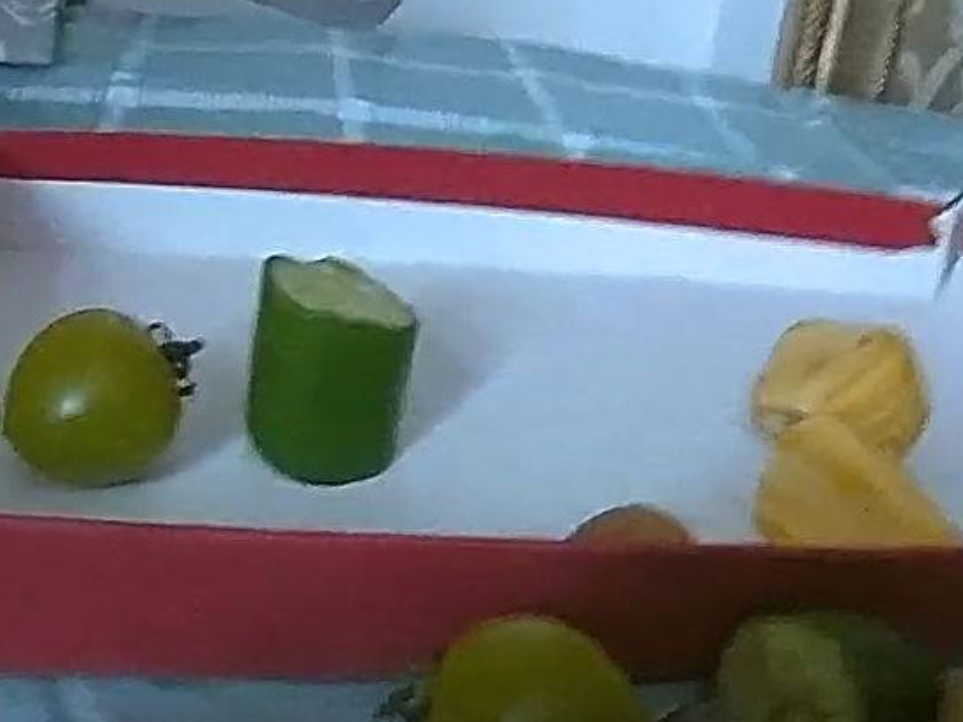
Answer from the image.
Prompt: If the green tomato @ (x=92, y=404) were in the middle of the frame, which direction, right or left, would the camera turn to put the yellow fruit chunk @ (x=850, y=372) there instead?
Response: right

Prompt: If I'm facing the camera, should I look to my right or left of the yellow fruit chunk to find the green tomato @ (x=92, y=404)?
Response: right

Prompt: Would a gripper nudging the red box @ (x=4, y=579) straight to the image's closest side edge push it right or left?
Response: left

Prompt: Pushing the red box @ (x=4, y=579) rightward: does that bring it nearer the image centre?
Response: yes

